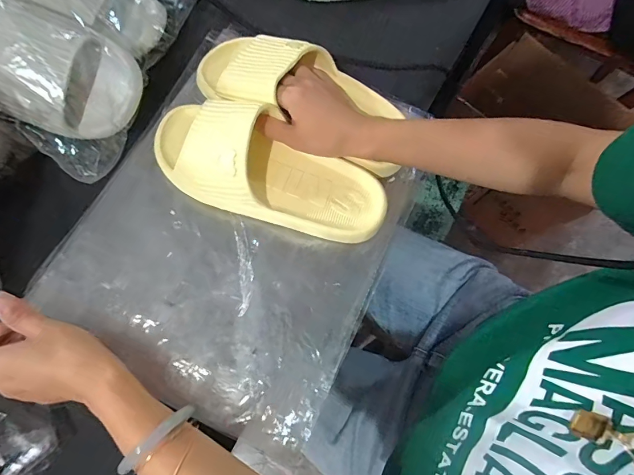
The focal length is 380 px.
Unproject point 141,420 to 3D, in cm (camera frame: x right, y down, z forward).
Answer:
(-13.5, 14.1, 29.3)

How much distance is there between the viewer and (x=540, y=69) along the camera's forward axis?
3.618ft

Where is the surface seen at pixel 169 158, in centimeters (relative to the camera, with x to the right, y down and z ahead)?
(-15.3, -8.2, 39.3)

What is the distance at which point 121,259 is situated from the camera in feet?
1.216

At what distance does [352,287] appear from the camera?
390 mm

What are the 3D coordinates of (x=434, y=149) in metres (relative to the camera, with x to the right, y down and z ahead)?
(0.113, -0.085, 0.366)

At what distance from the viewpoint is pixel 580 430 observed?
239mm

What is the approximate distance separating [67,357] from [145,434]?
3.51 inches

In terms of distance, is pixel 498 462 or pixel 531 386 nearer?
pixel 498 462

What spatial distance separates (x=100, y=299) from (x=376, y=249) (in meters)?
0.275

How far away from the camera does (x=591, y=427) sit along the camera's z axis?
237mm

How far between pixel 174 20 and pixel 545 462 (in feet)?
1.737

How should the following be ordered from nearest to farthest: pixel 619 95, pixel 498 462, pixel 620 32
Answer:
pixel 498 462 → pixel 620 32 → pixel 619 95

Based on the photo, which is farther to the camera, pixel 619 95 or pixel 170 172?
pixel 619 95

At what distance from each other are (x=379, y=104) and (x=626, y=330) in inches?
11.66

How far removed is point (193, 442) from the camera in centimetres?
30.3

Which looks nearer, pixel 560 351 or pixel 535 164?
pixel 560 351

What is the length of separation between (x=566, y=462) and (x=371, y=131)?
289 millimetres

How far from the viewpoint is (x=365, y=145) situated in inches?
14.51

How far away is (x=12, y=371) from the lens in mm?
296

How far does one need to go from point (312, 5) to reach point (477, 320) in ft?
1.536

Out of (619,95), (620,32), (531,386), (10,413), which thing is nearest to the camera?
(531,386)

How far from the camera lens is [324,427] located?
1.733 feet
